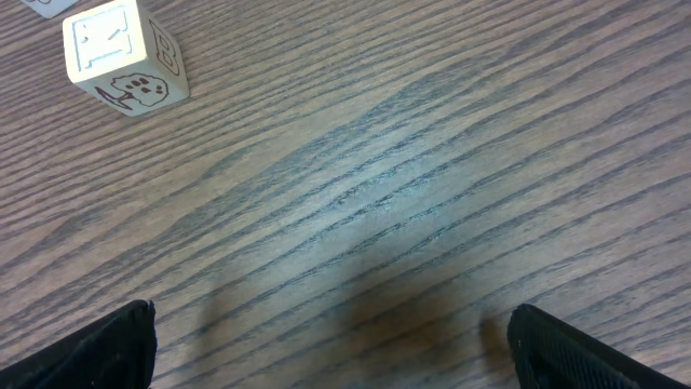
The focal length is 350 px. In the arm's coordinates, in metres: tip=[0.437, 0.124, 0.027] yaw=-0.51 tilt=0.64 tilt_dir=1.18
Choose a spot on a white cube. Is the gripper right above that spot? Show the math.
White cube: at (123, 57)
Going straight down, the gripper lands at: (350, 306)
Gap right in the image ~ -0.080 m
Gap up in the image ~ 0.088 m
Image right, in the arm's axes = (cos(yaw), sin(yaw)) = (cos(-0.51), sin(-0.51)) = (0.873, -0.488)
Image up, in the arm's axes = (-sin(yaw), cos(yaw)) = (0.488, 0.873)
Move = gap right * image right + gap up * image up = -0.080 * (0.873, -0.488) + 0.088 * (0.488, 0.873) = (-0.027, 0.116) m
Target = tip + move = (0.437, 0.124) + (-0.027, 0.116) = (0.410, 0.240) m
Distance to move = sqrt((-0.027)**2 + 0.116**2) = 0.119 m
Lined up (within 0.02 m)? 0.119 >= 0.02, so no
